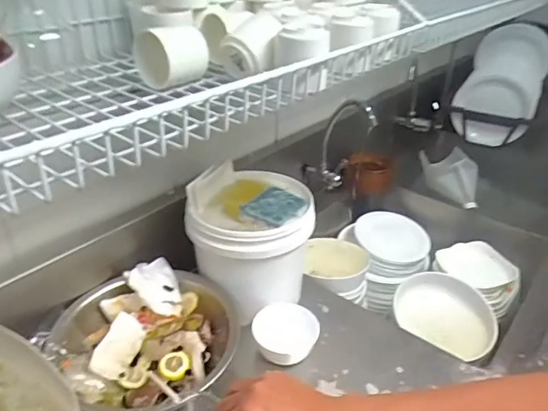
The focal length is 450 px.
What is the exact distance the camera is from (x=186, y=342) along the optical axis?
70.8cm

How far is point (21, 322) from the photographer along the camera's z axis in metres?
0.72

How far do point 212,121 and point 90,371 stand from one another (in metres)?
0.41

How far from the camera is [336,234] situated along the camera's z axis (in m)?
1.28

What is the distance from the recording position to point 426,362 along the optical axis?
2.433 ft

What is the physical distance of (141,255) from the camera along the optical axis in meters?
0.82

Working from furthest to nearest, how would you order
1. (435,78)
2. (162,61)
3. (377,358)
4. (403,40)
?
(435,78) → (377,358) → (403,40) → (162,61)

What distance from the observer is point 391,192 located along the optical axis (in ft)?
4.06

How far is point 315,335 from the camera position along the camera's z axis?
739mm

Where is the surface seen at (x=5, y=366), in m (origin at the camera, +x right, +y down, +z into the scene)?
(-0.331, 0.199, 0.562)

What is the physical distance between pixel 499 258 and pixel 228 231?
0.74m

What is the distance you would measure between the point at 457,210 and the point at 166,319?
0.88 m

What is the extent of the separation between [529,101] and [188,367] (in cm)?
154.0

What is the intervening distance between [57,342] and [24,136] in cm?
35.5

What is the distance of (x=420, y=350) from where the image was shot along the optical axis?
2.479 feet

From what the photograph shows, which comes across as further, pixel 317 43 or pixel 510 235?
pixel 510 235

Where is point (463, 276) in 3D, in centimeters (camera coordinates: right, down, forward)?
(44.2, 16.6, 106.2)

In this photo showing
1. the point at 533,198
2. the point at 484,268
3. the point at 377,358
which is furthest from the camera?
the point at 533,198

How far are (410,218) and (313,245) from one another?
32.7 centimetres

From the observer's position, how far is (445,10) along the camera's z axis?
2.405 feet

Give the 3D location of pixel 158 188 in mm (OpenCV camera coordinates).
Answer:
(-208, -30, 820)

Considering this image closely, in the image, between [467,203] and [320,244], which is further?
[467,203]

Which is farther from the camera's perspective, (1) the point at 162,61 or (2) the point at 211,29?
(2) the point at 211,29
